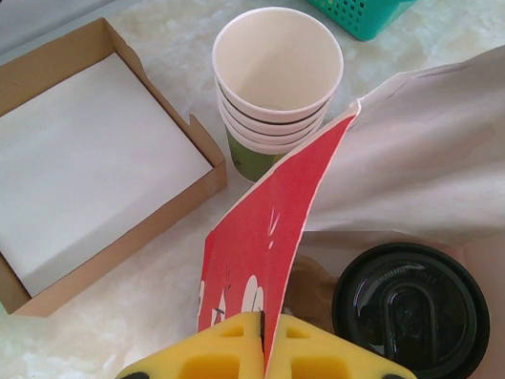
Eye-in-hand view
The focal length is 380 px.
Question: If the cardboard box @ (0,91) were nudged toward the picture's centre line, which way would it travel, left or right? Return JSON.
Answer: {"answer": "right"}

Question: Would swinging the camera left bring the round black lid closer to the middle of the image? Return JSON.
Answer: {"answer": "no"}

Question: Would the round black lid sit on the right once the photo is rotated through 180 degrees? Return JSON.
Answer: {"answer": "no"}

